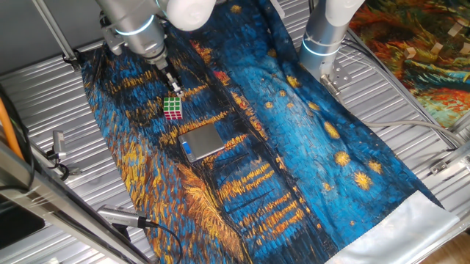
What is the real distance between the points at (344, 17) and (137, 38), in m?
0.569
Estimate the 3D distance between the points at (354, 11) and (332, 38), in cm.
10.2
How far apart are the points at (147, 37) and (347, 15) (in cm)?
55.2
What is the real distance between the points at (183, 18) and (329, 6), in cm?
43.5
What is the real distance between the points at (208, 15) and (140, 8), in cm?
15.3
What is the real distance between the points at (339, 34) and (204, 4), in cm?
50.2
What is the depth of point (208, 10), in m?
0.700
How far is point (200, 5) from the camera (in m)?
0.678
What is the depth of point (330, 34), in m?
1.008
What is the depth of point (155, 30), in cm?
81.1
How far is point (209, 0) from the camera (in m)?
0.682
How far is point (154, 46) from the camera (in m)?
0.833
